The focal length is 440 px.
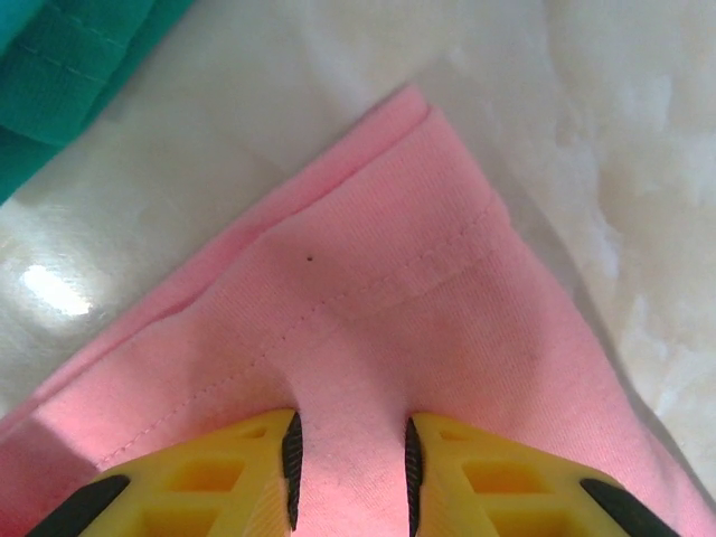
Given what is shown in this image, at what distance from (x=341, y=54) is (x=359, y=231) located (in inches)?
1.31

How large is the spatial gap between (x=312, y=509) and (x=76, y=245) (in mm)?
80

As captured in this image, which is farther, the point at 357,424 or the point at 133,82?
the point at 357,424

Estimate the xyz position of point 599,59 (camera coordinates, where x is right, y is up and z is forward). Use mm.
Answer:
(51, 43, 89)

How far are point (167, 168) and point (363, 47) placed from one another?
4.3 centimetres

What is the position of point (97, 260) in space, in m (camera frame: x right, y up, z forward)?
(-0.049, 0.002, 0.085)

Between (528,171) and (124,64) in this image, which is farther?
(528,171)

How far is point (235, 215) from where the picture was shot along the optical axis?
8.7cm

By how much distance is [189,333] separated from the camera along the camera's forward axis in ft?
0.292

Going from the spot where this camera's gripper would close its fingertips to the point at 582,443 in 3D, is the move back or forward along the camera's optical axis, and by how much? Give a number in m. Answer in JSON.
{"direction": "forward", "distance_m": 0.018}

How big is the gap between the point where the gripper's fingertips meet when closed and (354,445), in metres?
0.011

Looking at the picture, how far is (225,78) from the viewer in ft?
0.261

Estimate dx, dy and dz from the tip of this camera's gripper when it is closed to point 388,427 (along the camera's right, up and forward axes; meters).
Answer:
(0.008, -0.002, 0.009)

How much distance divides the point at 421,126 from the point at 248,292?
1.87 inches

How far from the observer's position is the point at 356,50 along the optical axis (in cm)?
8.2

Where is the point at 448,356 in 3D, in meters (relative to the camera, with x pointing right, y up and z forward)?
(0.022, -0.019, 0.100)

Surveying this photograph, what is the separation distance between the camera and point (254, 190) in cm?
8.6

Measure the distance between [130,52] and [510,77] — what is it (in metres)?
0.070

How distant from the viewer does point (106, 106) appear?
0.078m

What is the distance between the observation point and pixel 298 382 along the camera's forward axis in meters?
0.095

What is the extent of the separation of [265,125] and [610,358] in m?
0.100

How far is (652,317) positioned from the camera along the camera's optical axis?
109 mm

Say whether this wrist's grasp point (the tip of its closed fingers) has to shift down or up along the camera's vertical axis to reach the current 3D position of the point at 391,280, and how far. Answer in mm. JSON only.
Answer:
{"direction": "up", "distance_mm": 33}

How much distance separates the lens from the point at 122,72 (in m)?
0.073
